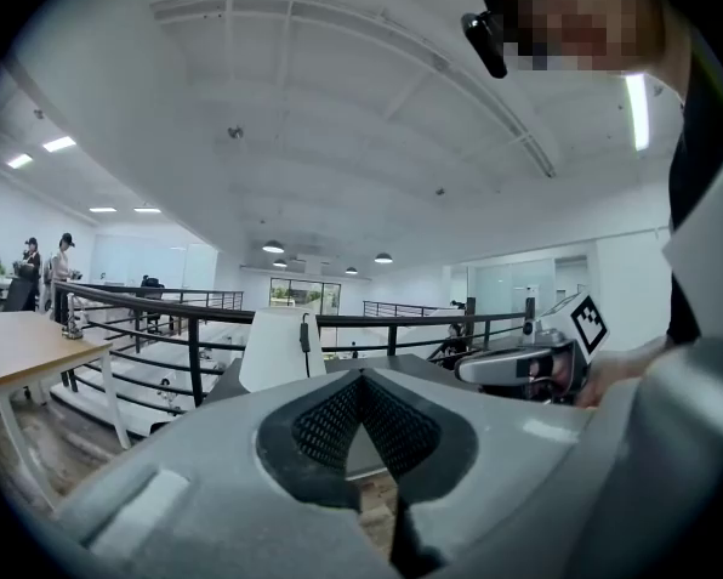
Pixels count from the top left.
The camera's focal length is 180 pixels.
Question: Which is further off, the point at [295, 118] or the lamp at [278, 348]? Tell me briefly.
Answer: The point at [295, 118].

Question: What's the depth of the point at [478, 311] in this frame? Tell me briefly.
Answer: Around 5.27 m.

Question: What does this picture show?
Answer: It is a wide-angle view over a grey gripper with dark textured jaws, looking out across a bright white indoor space with dark railings, a wooden-topped table and a few people.

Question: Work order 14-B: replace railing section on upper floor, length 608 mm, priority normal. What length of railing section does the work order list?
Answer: The work order lists a length of 608 mm.

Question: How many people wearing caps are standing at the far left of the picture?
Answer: There are two people in caps standing at the far left.

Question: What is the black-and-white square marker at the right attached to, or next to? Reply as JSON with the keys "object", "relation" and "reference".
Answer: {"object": "black-and-white square marker", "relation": "next to", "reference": "a person's hand"}

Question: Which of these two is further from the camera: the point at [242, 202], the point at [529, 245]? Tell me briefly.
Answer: The more distant is the point at [242, 202].

